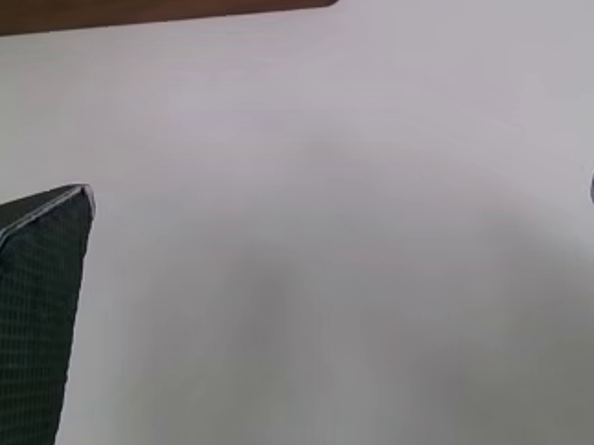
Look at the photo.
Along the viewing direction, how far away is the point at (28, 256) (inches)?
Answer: Looks like 3.1 inches.
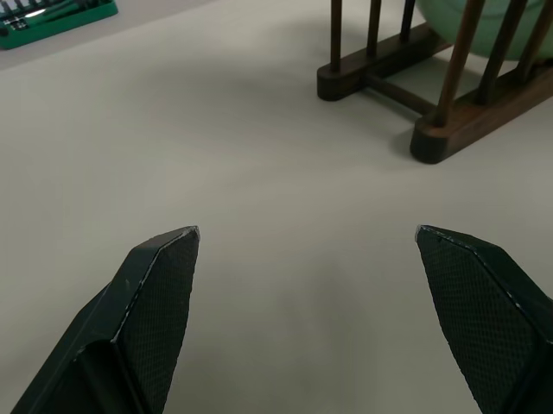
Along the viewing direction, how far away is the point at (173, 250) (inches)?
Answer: Looks like 3.2 inches.
